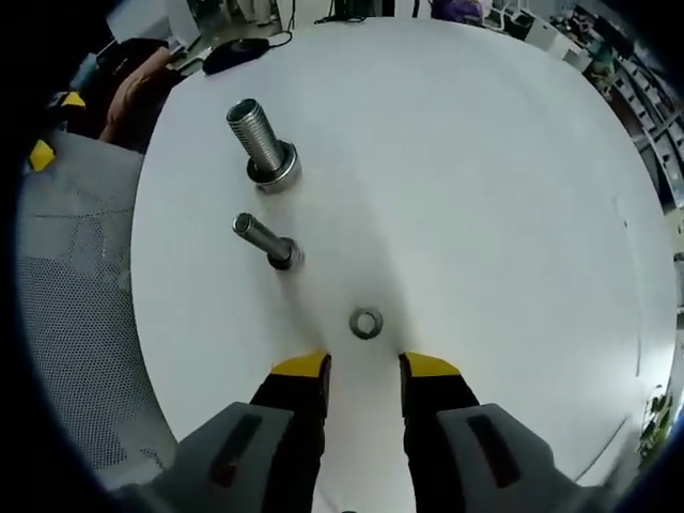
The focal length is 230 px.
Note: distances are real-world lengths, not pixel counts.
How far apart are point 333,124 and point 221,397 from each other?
0.230 meters

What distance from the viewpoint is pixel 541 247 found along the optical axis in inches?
5.37

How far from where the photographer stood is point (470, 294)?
0.430ft

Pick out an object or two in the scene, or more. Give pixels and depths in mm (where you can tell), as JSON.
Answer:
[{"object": "thinner stud", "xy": [265, 239], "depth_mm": 91}, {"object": "mesh chair", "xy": [75, 310]}, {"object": "washer", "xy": [367, 322], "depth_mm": 130}, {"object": "thicker bolt", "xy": [260, 144], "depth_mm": 105}, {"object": "white worktop", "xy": [492, 192], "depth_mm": 146}]

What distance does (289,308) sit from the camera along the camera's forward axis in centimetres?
13.2

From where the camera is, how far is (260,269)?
138 millimetres

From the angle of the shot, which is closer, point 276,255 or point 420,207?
point 276,255

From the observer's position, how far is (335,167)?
0.499ft

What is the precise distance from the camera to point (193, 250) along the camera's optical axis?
0.142 m

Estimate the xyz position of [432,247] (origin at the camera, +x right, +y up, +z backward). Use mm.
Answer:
(49, 4, -138)

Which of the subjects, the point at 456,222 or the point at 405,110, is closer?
the point at 456,222

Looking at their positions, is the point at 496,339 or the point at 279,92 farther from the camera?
the point at 279,92

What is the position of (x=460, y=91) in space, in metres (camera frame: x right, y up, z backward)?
(0.110, 0.171, -0.173)

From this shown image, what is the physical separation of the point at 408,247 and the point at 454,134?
4.40 inches

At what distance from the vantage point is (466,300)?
130 mm

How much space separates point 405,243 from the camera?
0.457 ft

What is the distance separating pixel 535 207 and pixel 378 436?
214mm

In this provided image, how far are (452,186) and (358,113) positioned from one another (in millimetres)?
98
